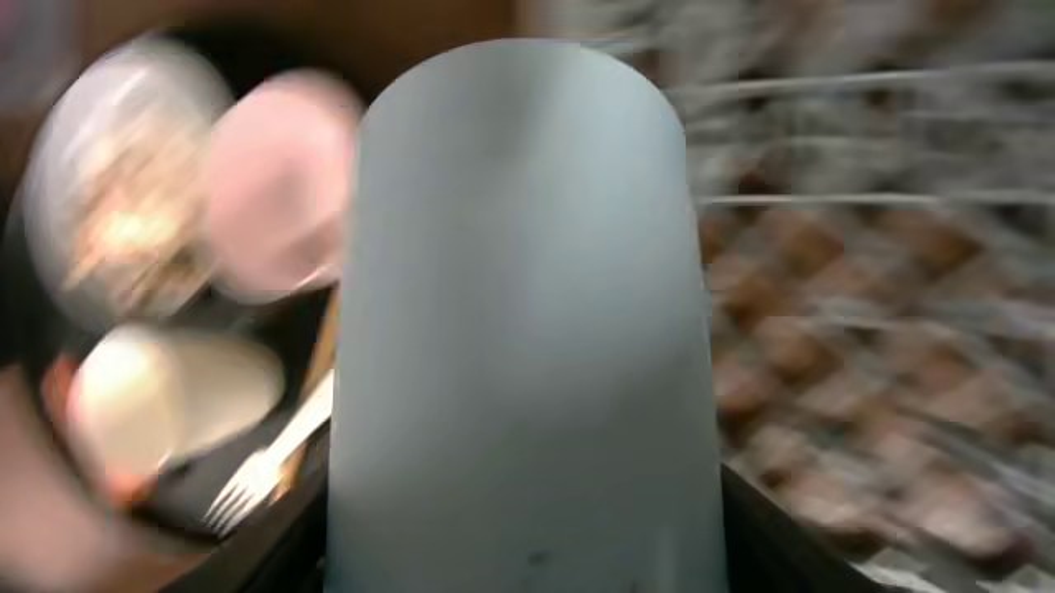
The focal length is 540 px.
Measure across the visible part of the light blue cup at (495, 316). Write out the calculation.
Physical size ≈ 6.1 cm
Edges: (342, 316), (708, 316)
Size in pixels = 708 - 342 = 366 px
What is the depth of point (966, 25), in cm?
23.9
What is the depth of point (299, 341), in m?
0.35
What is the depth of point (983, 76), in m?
0.24
